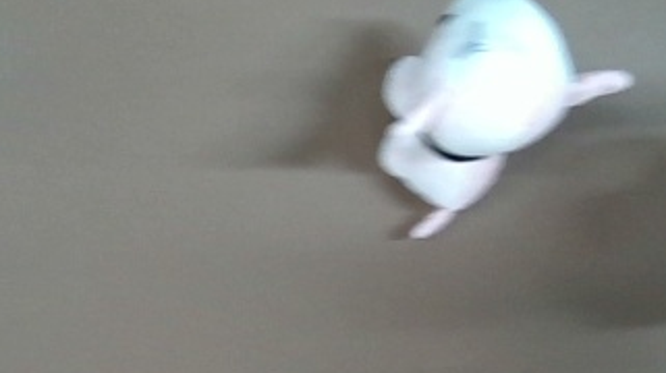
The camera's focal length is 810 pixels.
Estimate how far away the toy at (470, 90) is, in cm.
53.8
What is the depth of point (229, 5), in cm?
62.0
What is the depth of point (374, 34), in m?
0.643
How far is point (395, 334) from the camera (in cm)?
68.2
